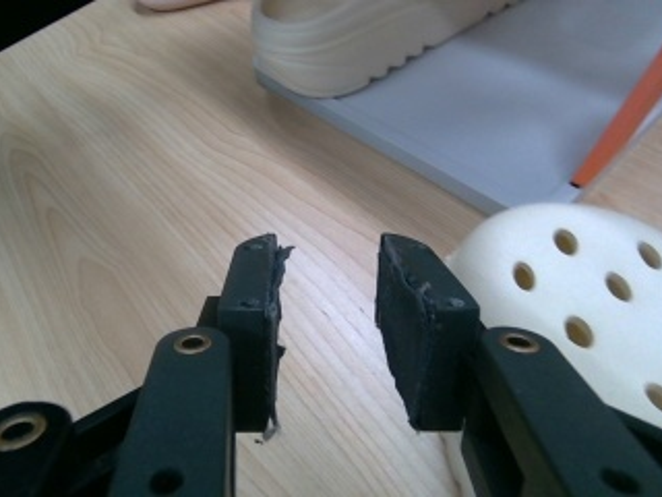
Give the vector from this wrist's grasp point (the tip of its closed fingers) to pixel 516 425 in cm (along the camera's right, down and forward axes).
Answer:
(2.4, 1.6, -5.3)

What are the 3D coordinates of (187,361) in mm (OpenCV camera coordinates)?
(-21, 17, 65)

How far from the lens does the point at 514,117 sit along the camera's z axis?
26.5cm

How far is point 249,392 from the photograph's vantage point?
0.252 feet

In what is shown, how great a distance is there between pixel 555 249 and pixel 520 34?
0.222 metres

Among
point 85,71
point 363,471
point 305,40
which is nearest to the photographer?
point 363,471

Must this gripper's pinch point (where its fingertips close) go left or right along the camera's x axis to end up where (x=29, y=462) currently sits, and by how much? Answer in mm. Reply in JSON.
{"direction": "left", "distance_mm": 33}

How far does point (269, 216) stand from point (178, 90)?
0.159 m

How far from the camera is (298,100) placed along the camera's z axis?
0.308 m

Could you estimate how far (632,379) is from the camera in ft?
0.397

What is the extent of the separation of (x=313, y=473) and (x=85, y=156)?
0.876 ft

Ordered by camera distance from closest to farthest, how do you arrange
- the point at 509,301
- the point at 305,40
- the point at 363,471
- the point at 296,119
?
the point at 509,301, the point at 363,471, the point at 305,40, the point at 296,119

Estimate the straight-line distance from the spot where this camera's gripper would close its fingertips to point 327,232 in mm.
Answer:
134

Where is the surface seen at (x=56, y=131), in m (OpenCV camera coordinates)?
(-0.215, -0.092, 0.334)

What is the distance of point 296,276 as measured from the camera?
0.233 meters

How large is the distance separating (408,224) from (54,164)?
0.842 ft

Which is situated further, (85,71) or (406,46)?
(85,71)

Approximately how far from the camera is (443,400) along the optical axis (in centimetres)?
8.0

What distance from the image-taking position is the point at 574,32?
30.4 cm

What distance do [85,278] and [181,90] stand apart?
171 millimetres

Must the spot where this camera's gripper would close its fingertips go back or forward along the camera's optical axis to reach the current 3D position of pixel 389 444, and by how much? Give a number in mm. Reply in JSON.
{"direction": "forward", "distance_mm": 70}

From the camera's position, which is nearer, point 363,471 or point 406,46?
point 363,471

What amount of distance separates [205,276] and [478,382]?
0.622ft

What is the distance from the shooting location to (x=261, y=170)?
0.280 m

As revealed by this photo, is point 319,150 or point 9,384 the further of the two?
point 319,150

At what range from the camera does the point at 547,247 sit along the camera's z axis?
151 millimetres

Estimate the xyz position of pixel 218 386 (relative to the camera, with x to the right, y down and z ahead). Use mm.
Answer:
(-16, 19, 61)
